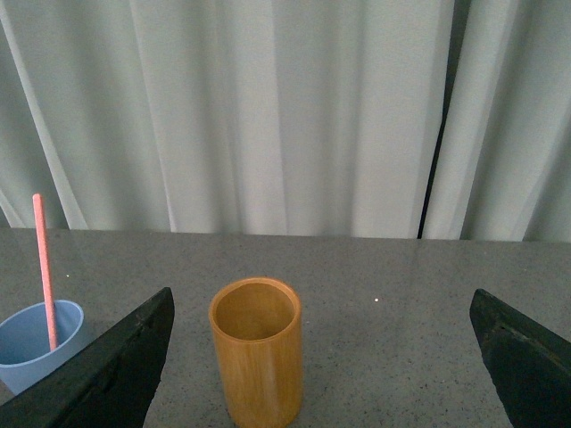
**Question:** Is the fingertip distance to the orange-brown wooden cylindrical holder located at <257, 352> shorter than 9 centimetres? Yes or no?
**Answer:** no

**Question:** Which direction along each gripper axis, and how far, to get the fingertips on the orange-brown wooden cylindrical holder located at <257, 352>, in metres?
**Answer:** Move the gripper 0.031 metres left, 0.163 metres down and 0.114 metres forward.

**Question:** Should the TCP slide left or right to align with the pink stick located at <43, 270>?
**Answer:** My answer: left.

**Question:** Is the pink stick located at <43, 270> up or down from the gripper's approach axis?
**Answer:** For pointing at the pink stick located at <43, 270>, the required vertical shift in the gripper's frame is down.

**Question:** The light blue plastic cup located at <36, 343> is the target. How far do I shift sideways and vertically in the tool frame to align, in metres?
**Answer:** Aligning the claw with the light blue plastic cup located at <36, 343> in the gripper's frame takes 0.267 metres left and 0.225 metres down.

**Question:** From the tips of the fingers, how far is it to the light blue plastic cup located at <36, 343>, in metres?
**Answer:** It measures 0.390 metres.

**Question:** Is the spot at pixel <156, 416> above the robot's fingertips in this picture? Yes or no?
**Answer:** No.

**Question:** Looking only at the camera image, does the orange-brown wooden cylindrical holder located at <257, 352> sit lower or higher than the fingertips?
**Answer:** The orange-brown wooden cylindrical holder located at <257, 352> is lower in the camera image.

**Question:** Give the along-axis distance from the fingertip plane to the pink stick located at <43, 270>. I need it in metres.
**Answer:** 0.198 metres forward.

